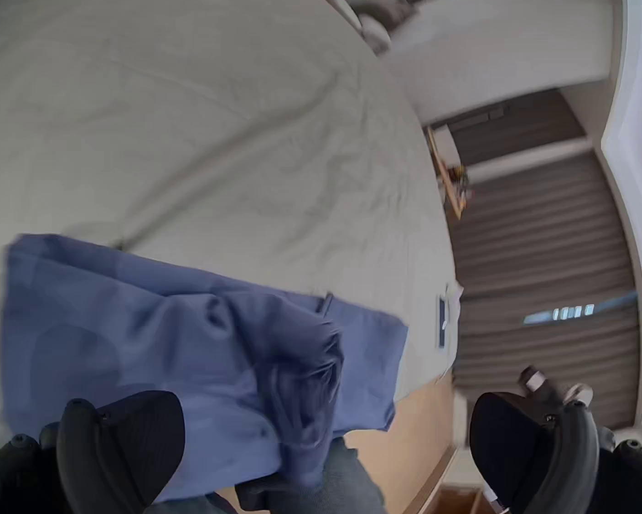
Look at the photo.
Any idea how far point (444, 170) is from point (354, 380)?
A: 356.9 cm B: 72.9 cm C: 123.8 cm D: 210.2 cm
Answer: D
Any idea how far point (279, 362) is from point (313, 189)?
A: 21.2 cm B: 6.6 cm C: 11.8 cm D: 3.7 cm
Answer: A
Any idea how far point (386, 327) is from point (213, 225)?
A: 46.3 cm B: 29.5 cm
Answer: B
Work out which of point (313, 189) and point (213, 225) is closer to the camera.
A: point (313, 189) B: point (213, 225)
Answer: B
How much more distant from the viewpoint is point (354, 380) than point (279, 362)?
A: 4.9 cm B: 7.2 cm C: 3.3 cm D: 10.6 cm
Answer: D
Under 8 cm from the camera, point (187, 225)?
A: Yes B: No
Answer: B
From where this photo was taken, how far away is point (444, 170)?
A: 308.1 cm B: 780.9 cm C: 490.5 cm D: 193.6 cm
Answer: D
